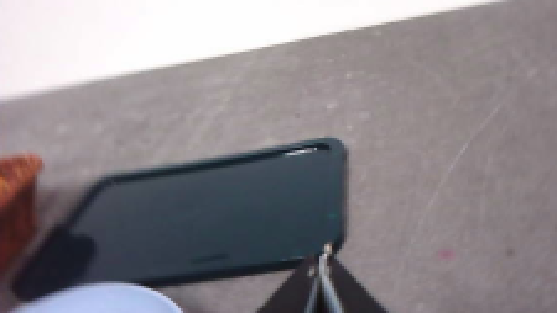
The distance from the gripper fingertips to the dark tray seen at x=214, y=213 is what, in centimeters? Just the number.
26.4

